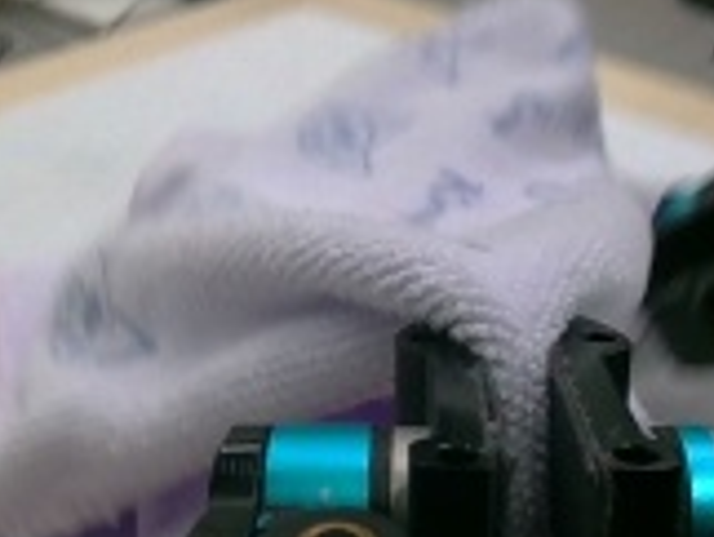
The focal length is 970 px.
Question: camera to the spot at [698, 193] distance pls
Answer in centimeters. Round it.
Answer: About 26 centimeters

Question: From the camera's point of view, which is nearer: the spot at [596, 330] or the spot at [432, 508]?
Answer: The spot at [432, 508]

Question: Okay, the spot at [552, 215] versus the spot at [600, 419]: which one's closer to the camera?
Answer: The spot at [600, 419]

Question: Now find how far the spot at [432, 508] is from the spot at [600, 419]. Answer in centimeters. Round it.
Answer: About 2 centimeters

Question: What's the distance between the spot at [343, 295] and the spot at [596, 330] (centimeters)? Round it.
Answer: About 3 centimeters

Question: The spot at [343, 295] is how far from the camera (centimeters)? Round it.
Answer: About 11 centimeters

